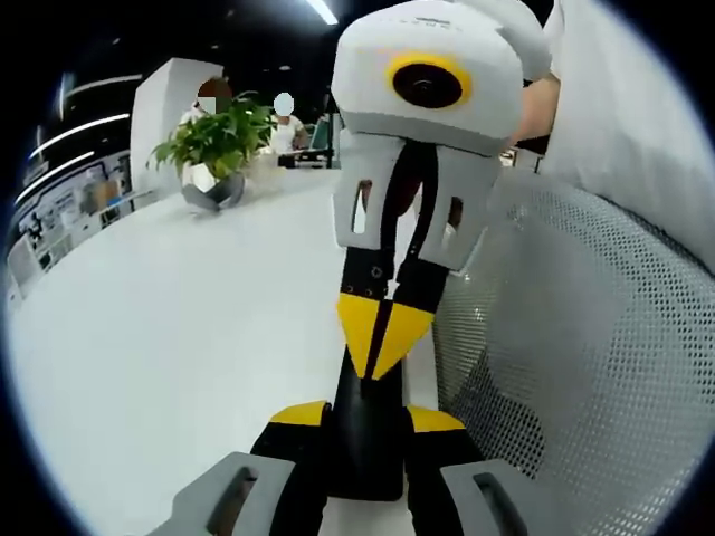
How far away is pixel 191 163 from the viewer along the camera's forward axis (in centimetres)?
43.5

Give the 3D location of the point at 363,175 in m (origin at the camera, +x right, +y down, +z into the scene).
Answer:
(-0.003, -0.054, 0.106)

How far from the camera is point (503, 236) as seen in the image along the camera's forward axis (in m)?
0.196

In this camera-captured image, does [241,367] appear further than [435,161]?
Yes

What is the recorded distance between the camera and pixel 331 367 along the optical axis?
15.4 centimetres

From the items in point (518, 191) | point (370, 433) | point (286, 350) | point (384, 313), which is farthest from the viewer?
point (518, 191)

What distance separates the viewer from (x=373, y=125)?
0.089 meters

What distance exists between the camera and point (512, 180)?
0.649ft

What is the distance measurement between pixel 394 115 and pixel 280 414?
0.434 ft

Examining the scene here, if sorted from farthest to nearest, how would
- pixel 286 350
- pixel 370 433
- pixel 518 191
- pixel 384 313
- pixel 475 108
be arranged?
pixel 518 191 > pixel 286 350 > pixel 384 313 > pixel 370 433 > pixel 475 108

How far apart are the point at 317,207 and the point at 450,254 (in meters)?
0.452

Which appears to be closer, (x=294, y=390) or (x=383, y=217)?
(x=383, y=217)

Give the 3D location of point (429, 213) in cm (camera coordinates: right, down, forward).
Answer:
(3.0, -3.6, 11.0)

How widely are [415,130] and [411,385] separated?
14.8 centimetres

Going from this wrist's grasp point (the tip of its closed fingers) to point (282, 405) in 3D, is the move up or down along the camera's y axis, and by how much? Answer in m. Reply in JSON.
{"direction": "down", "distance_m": 0.022}

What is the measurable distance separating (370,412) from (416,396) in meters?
0.046

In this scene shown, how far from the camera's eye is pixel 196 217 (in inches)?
17.14

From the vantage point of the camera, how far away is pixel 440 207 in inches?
4.14

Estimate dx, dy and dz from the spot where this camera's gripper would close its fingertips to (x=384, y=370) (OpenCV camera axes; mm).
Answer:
(11, -4, 2)

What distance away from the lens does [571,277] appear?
0.118m

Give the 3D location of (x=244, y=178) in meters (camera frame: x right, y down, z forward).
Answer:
(-0.311, -0.269, 0.483)

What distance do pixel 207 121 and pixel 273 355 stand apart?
628mm

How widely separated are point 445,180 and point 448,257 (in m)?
0.038

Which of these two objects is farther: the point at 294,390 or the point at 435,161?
the point at 294,390

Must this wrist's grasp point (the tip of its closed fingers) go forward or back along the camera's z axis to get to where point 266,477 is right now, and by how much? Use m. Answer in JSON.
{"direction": "back", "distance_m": 0.077}

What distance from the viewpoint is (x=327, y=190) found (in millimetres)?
689

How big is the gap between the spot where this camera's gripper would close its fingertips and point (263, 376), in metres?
0.071
